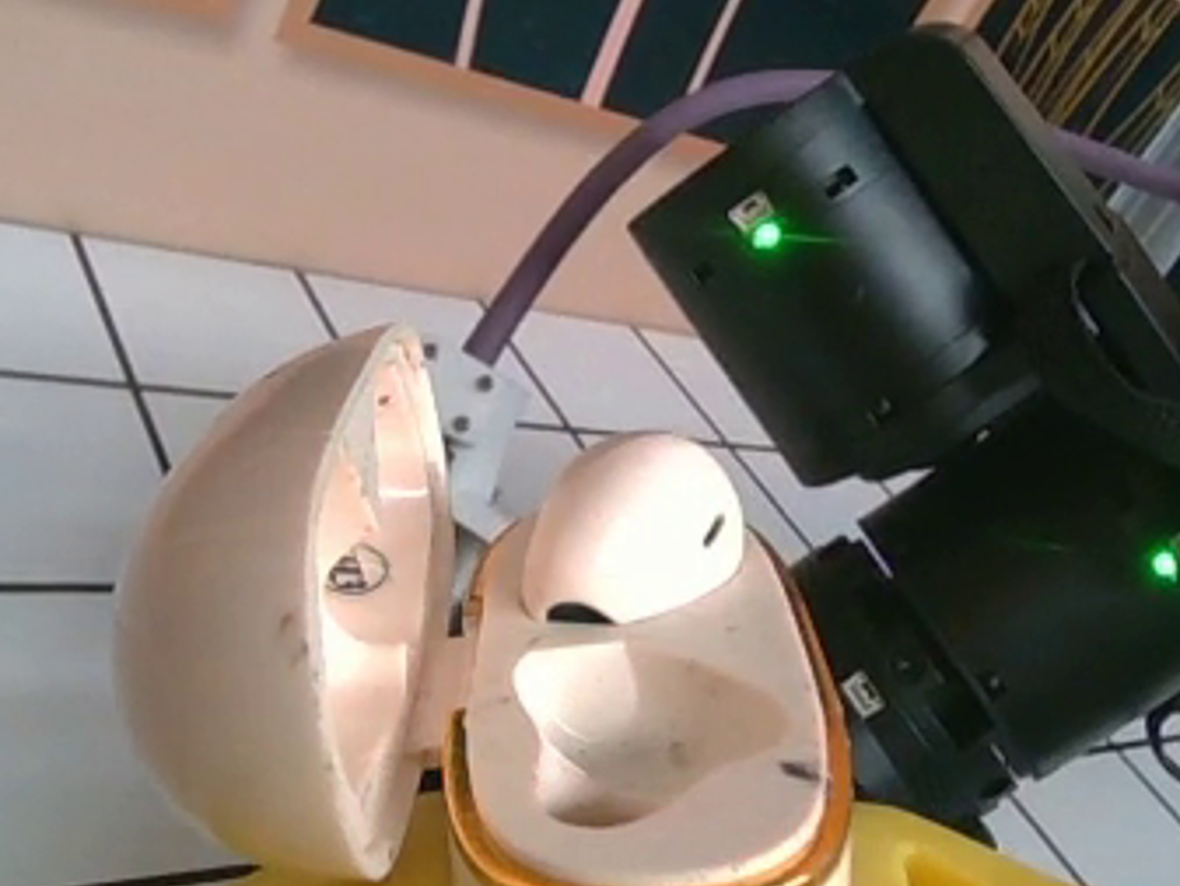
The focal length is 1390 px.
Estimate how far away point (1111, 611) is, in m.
0.23
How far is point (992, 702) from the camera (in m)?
0.23
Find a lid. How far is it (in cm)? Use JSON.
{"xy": [285, 590], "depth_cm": 6.9}
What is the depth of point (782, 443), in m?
0.24
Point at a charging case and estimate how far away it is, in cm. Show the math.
Pixel: (628, 712)
Endpoints: (132, 561), (832, 685)
Apparent span = √((832 - 132)² + (685 - 561)²) = 711 px
True span ≈ 4.0 cm
Depth = focal length × true span / apparent span = 1390 × 4.0 / 711 = 7.8 cm
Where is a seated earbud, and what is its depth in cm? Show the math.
Pixel: (635, 537)
Endpoints: (533, 528), (744, 528)
Apparent span = 744 - 533 = 211 px
True span ≈ 1.4 cm
Depth = focal length × true span / apparent span = 1390 × 1.4 / 211 = 9.2 cm
